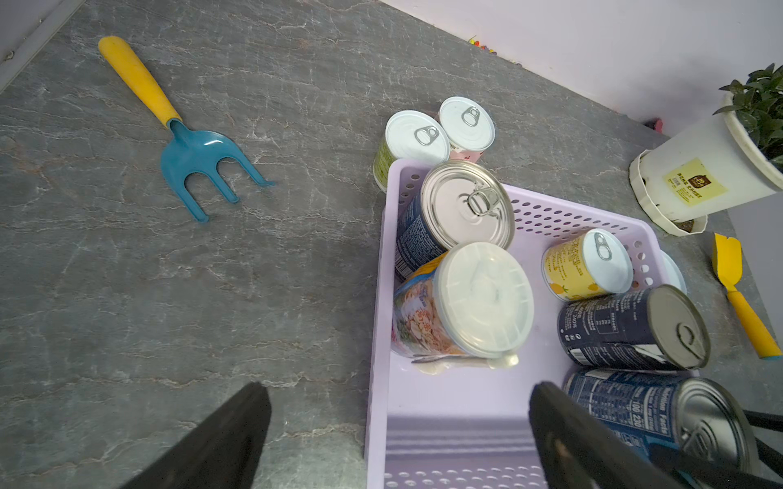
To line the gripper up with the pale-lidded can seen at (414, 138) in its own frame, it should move 0.02 meters to the right and 0.05 meters up.
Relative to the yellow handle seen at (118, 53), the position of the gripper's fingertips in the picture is lower.
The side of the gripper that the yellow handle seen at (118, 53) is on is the left.
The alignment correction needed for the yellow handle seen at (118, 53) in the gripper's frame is 0.27 meters to the left and 0.12 meters up.
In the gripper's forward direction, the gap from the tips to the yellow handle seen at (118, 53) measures 0.26 meters.
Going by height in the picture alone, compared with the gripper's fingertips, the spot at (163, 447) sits lower.
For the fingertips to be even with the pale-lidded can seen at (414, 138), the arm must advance 0.25 meters.
